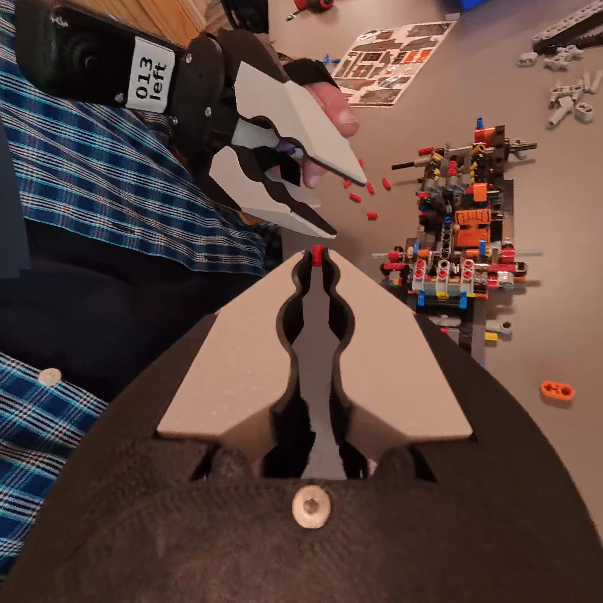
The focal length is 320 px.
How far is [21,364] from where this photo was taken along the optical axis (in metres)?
0.195

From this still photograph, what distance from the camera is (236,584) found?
4.5cm

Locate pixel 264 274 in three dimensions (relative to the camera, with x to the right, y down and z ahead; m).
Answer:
(-0.038, -0.032, 0.347)

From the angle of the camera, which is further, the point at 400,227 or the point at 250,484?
the point at 400,227

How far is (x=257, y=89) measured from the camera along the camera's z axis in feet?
0.555

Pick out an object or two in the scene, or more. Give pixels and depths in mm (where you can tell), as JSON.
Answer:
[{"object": "small red pin", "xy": [317, 257]}, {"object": "sticker sheet", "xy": [393, 65], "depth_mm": 419}, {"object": "model", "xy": [468, 227], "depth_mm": 246}]

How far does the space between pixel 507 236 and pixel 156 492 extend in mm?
268

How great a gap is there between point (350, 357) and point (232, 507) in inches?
1.60

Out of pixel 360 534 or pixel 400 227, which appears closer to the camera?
pixel 360 534

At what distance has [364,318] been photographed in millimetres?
93

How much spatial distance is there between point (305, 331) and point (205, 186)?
15.2 centimetres

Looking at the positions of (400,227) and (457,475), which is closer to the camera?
(457,475)

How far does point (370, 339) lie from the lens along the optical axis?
0.086m

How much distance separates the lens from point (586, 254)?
211 millimetres

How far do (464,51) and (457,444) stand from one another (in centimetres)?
47.5

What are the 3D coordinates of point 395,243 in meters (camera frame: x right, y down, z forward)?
(0.089, -0.056, 0.294)

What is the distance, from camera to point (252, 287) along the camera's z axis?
10.7cm

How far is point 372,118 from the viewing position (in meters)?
0.390
